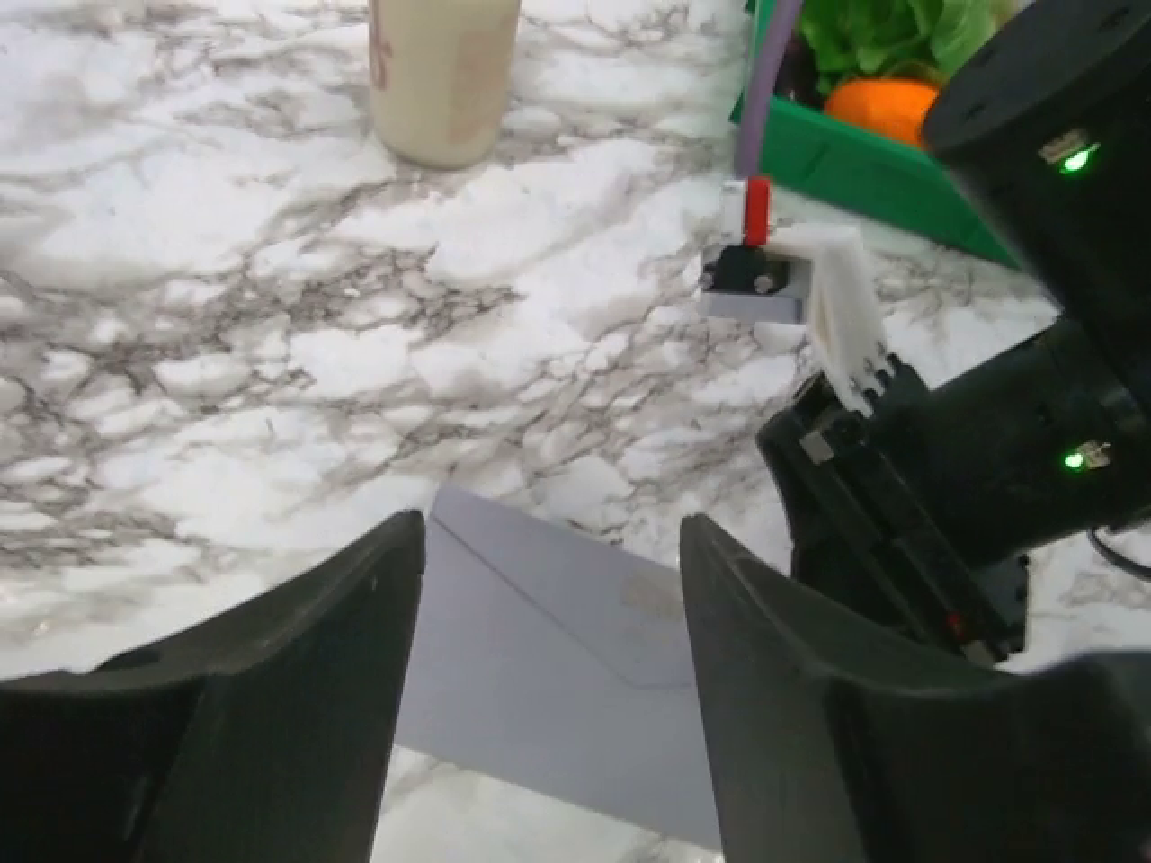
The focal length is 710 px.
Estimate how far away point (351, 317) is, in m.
0.360
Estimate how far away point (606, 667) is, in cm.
30.8
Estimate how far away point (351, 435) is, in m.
0.330
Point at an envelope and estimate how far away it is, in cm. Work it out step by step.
Location: (553, 678)
Endpoints: (537, 789), (618, 551)
Span in the image = sqrt((618 - 537)^2 + (789 - 551)^2) = 251 px
Actual span ≈ 10.8 cm
Depth = focal length * actual span / span in the image = 710 * 10.8 / 251 = 30.5 cm
